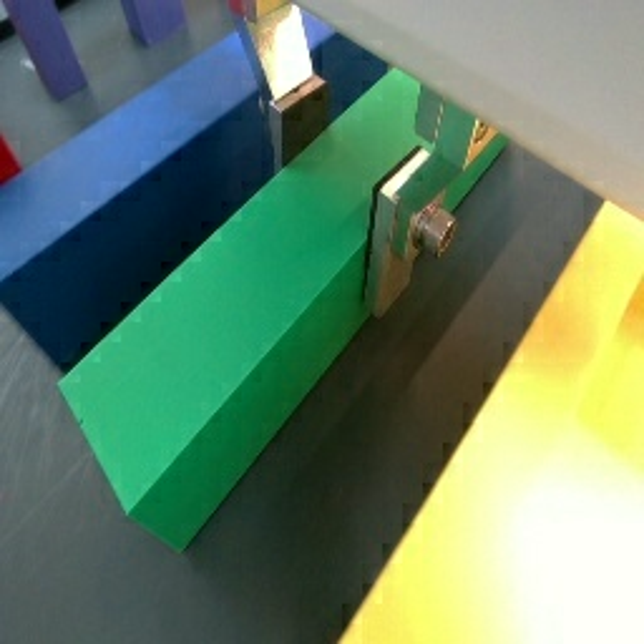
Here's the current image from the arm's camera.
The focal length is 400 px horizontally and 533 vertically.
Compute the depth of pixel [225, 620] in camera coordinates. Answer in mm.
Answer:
112 mm
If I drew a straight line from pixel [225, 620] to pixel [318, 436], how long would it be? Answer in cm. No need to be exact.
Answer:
5 cm
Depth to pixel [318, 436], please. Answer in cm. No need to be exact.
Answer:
13 cm
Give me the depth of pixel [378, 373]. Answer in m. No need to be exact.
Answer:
0.14 m
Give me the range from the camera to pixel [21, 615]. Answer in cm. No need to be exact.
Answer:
12 cm
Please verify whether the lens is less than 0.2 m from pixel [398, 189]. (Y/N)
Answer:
Y
